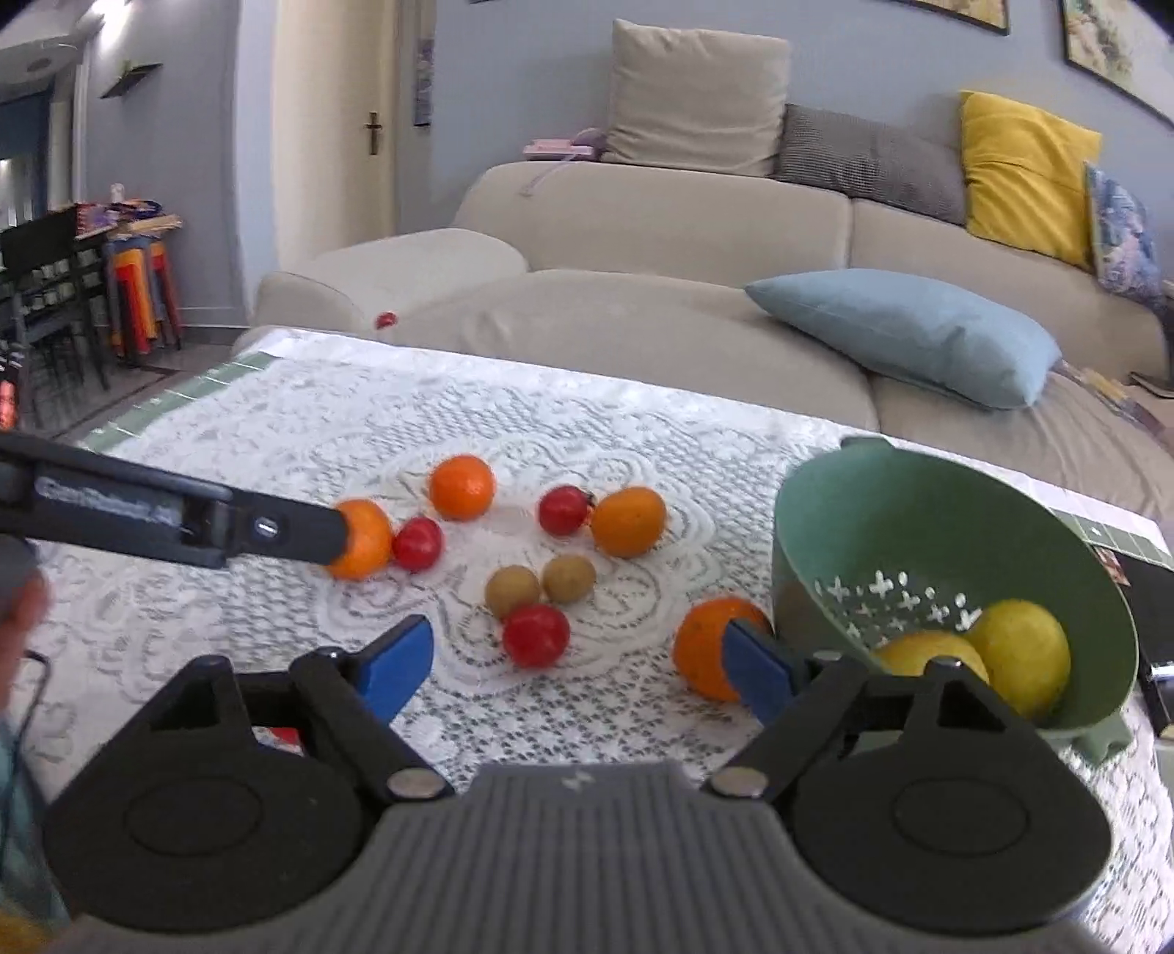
**Question:** Determine whether the red tomato is narrower than 1.9 inches. Reply YES or NO.
**Answer:** YES

**Question:** The orange or the tilted green colander bowl, which one's closer? Answer in a sentence.
**Answer:** That's the orange.

**Question:** Along the viewing direction, how far away is the red tomato (inches)? Answer in a sentence.
**Answer:** That's 9.5 inches.

